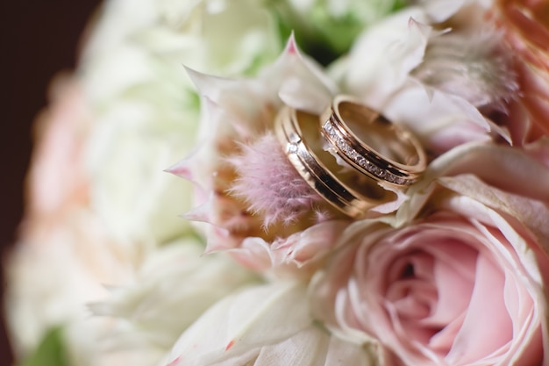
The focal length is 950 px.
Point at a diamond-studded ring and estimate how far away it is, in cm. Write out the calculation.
Location: (324, 166)
Edge pixels: (277, 115), (368, 209)
Size in the image = √((368 − 277)² + (209 − 115)²) = 131 px
Actual size ≈ 2.0 cm
Distance = focal length × actual size / size in the image = 950 × 2.0 / 131 = 14.5 cm
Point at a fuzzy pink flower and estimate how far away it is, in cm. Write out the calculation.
Location: (258, 167)
Edge pixels: (254, 79), (263, 269)
Size in the image = √((263 − 254)² + (269 − 79)²) = 190 px
Actual size ≈ 3.0 cm
Distance = focal length × actual size / size in the image = 950 × 3.0 / 190 = 15.0 cm
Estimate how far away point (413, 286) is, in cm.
15.7
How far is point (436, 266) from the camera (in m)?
0.154
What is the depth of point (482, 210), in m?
0.142
